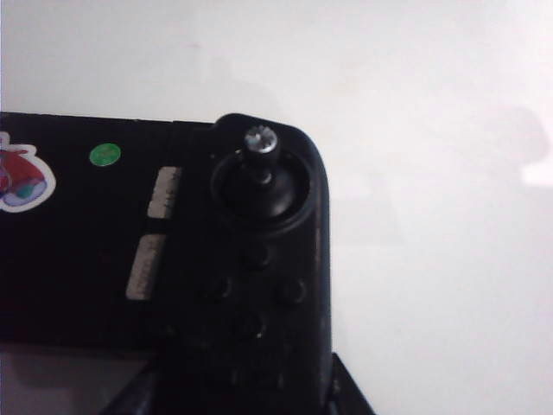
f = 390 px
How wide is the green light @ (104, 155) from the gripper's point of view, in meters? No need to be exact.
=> 0.01m
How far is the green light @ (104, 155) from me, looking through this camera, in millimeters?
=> 130mm
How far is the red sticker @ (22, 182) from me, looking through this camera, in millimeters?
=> 125mm
